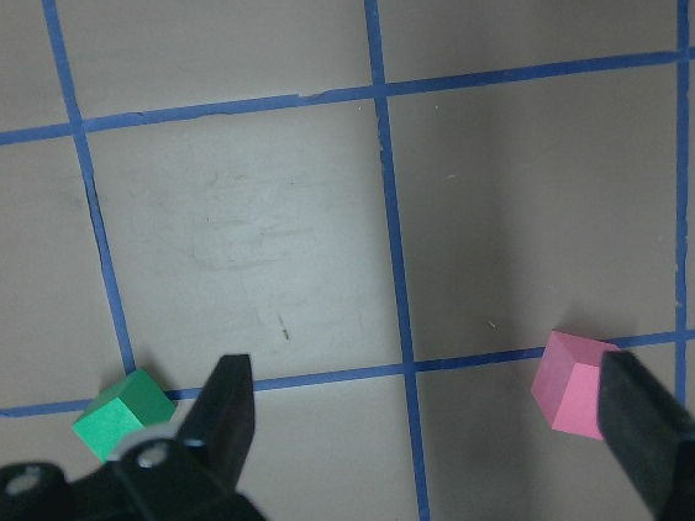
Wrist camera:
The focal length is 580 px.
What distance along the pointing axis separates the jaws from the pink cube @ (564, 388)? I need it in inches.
10.5
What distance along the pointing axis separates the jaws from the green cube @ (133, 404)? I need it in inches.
10.6
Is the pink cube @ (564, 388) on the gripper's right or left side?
right
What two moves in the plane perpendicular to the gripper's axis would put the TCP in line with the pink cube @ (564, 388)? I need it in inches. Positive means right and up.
[4.8, -5.8]
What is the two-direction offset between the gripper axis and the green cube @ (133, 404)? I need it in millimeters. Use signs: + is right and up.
[-217, -166]
